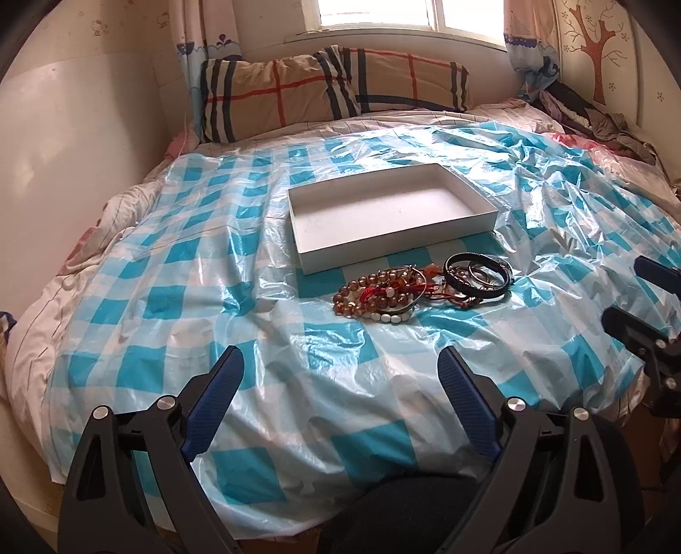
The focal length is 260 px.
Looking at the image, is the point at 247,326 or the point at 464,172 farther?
the point at 464,172

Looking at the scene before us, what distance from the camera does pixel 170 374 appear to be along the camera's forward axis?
0.692 ft

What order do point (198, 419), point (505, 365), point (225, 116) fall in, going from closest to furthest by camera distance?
point (198, 419) → point (505, 365) → point (225, 116)

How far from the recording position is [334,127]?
32.25 inches

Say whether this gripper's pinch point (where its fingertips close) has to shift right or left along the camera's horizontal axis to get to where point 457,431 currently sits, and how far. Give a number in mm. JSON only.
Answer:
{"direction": "right", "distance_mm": 83}

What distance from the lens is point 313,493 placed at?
0.148m

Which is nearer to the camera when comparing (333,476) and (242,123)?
(333,476)

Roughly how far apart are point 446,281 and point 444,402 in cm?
14.8

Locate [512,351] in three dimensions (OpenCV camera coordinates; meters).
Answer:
(0.149, 0.063, 0.183)

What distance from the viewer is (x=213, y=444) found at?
0.552ft

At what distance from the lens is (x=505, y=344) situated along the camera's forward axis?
19.1cm

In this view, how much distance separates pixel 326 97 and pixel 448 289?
924 millimetres

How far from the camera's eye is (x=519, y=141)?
1.932 ft

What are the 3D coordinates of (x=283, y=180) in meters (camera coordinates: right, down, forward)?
(-0.124, -0.217, 0.553)

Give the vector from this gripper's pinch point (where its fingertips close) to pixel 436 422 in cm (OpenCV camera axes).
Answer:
(6.8, 6.6, 2.3)

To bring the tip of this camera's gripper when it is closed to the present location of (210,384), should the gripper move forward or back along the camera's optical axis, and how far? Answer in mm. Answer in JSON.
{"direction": "back", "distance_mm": 48}

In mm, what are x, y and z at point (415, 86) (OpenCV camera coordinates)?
(322, -804, 858)

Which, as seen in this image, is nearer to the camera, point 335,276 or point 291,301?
point 291,301

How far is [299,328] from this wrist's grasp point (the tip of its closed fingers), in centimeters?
11.0

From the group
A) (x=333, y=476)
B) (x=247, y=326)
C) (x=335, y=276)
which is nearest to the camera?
(x=333, y=476)

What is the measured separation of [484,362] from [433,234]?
18.5cm

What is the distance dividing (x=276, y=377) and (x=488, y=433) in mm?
178

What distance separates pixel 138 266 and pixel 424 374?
1.499 ft

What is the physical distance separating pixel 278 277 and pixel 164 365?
6.72 inches

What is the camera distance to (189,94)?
732mm

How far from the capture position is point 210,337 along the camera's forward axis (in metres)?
0.248

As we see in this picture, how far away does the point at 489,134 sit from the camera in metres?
0.655
